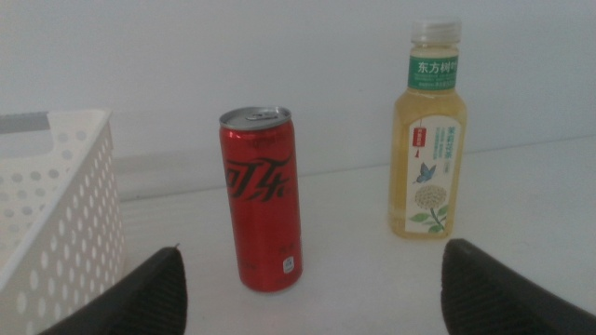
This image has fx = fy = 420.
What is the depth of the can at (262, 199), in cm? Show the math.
Actual size ≈ 5.3 cm
Edges: (229, 201), (298, 197)
Size in pixels = sqrt((298 - 229)^2 + (201 - 197)^2) = 69 px
Distance = focal length * actual size / size in pixels = 420 * 5.3 / 69 = 32.3 cm
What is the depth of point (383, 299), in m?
0.345
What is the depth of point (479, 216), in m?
0.460
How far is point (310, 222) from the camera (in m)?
0.453
